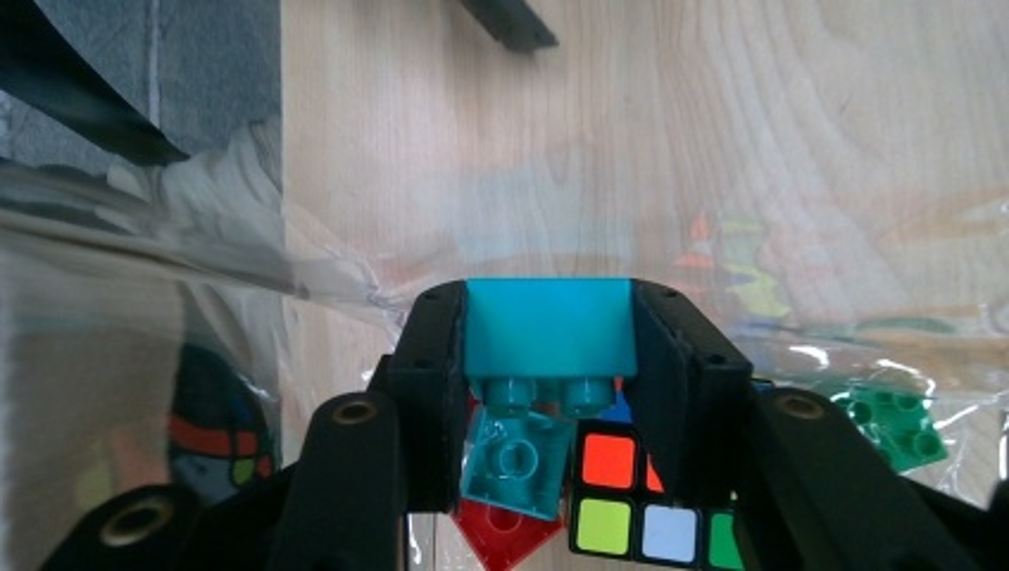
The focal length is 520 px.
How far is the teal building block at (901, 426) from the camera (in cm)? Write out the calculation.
Physical size ≈ 3.1 cm
Edges: (867, 388), (932, 461)
Size in pixels = √((932 - 867)² + (461 - 388)²) = 98 px
Distance from the camera = focal length · physical size / size in pixels = 520 · 3.1 / 98 = 16.4 cm
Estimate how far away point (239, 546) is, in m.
0.061
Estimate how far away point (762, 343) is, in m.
0.205
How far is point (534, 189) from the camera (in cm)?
22.5
